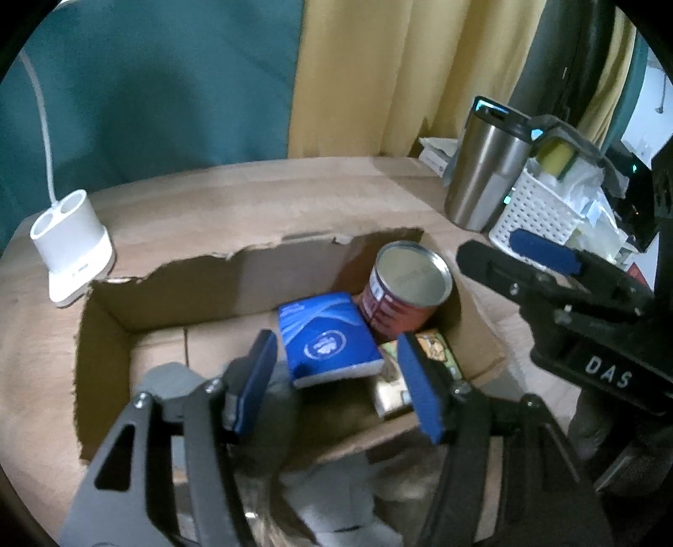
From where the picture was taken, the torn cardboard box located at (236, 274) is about 6 inches away.
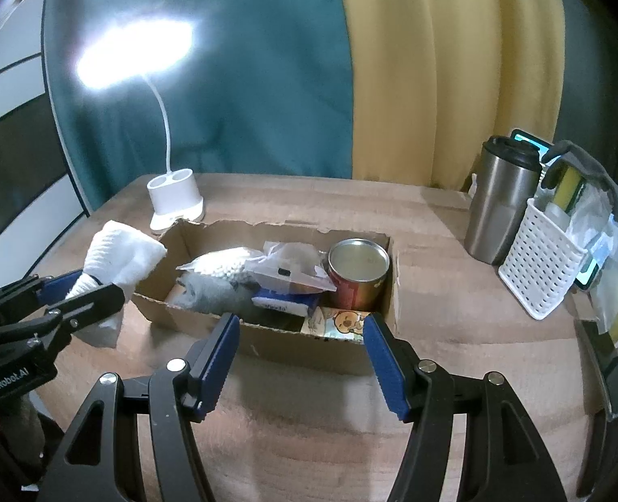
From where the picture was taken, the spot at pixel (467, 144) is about 15 inches away.
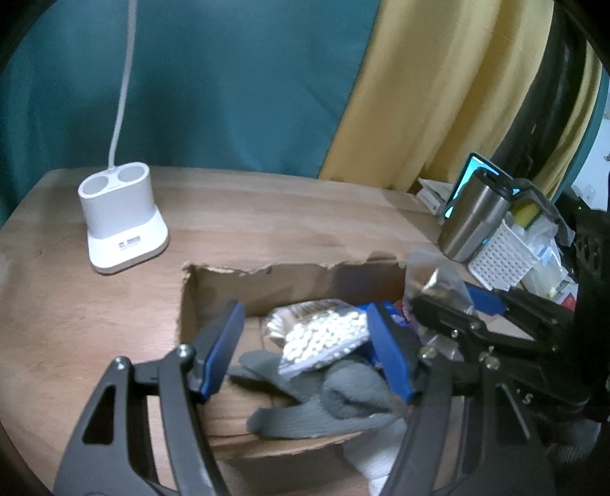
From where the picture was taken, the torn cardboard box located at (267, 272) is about 7 inches away.
